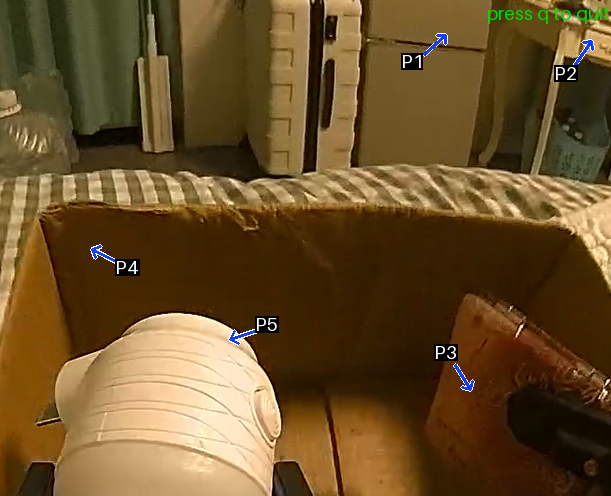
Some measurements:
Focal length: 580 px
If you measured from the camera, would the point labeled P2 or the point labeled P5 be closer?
The point labeled P5
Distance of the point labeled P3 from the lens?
About 19.0 centimeters
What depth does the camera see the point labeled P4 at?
About 18.8 centimeters
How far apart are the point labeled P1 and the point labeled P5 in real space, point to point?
About 172.7 centimeters
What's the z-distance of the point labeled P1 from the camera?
About 164.0 centimeters
